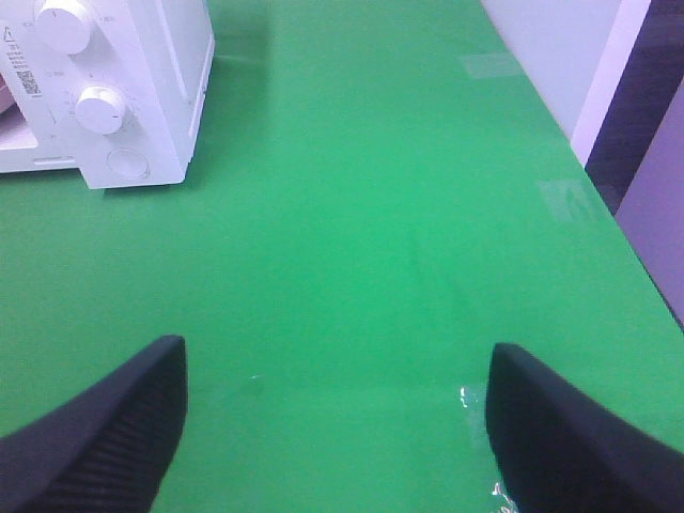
Question: Say which of the white knob at (65, 24) and the round button at (126, 162) is closer to the gripper's fingertips.
Answer: The white knob sits closer.

Question: Which side of the fingers is the microwave at (105, 77) on, and how far over?
Answer: For the microwave at (105, 77): 18.0 cm left.

Question: How far must you still advance to be level with the microwave at (105, 77)?
Answer: Approximately 34.6 cm.

Question: How big a vertical shift, in the end effector's frame, aims the gripper at the microwave at (105, 77)?
Answer: Around 3.8 cm up, I think.

